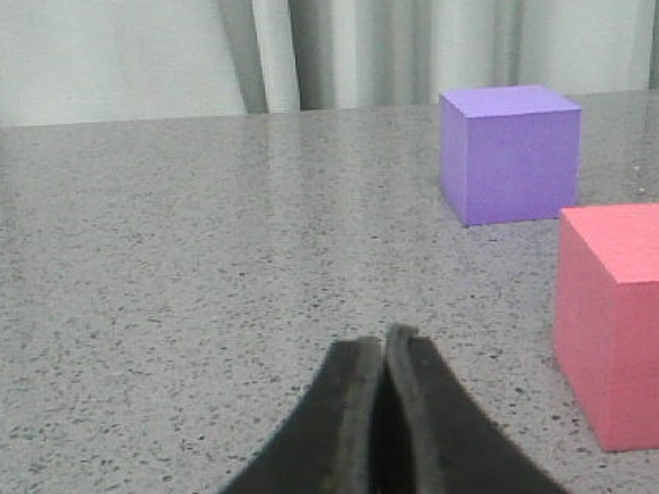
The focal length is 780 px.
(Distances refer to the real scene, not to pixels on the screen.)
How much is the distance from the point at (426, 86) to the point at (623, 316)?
48.1 cm
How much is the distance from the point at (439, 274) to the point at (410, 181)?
12.8 cm
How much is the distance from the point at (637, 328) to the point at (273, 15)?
47.1 cm
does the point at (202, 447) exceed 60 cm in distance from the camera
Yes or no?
No
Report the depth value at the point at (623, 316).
Roughly 22.2 cm.
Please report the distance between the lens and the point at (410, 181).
Maybe 47.6 cm.
